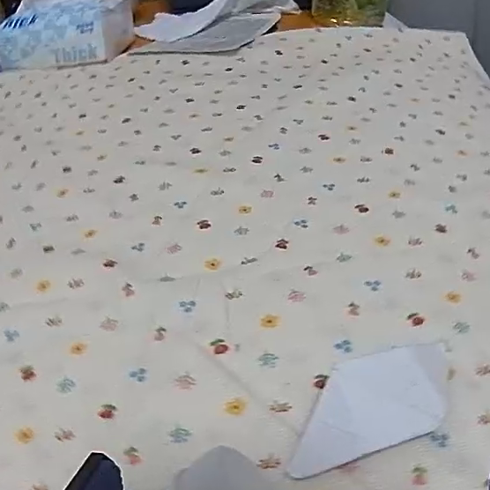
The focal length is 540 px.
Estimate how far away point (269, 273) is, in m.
0.266
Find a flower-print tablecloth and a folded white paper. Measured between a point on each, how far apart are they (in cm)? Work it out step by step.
Flower-print tablecloth: at (172, 209), depth: about 30.4 cm
Folded white paper: at (379, 407), depth: about 19.8 cm
Difference across the image: about 14.1 cm
Depth difference = 30.4 - 19.8 = 10.6 cm
Distance = sqrt(difference across the image^2 + depth difference^2) = sqrt(14.1^2 + 10.6^2) = 17.6 cm
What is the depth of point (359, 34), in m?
0.516
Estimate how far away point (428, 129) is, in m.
0.384
